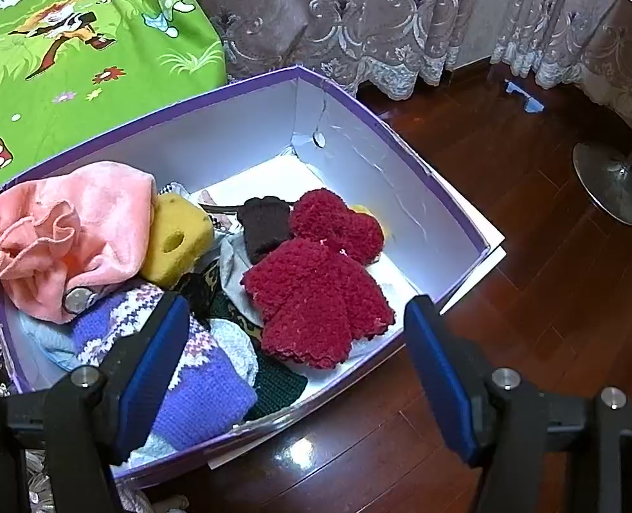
The distance between the lens and the yellow sponge at (179,238) is 271 millimeters.
The nearer to the camera, of the purple patterned knit at (202,386) and the purple box at (427,174), is the purple patterned knit.
In camera coordinates, the small brown knit at (263,225) has a depth of 313 millimeters.
